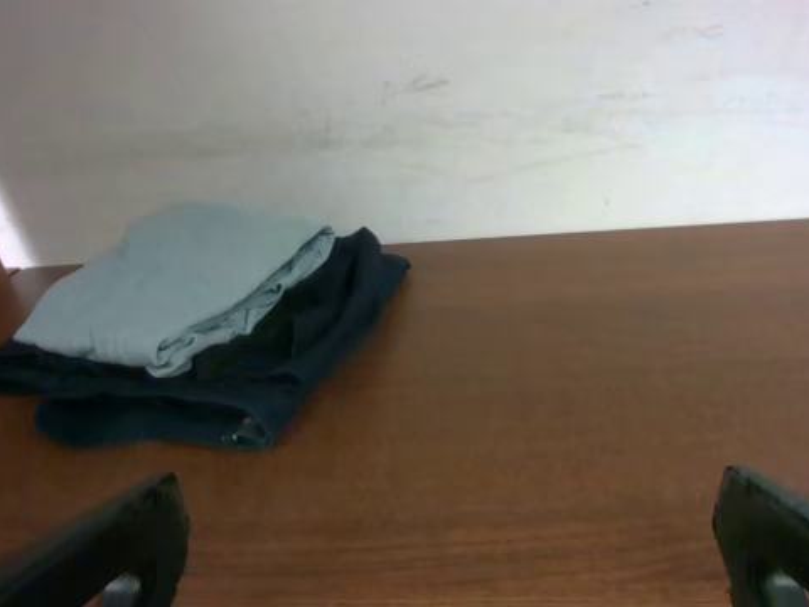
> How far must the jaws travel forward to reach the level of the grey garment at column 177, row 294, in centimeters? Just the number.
30.2
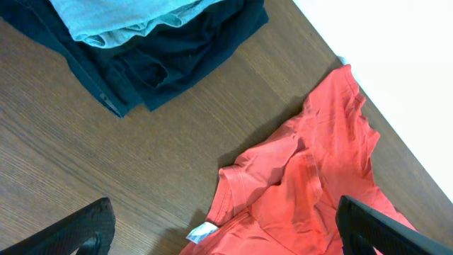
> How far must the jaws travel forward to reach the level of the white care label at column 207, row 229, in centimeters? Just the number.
15.4
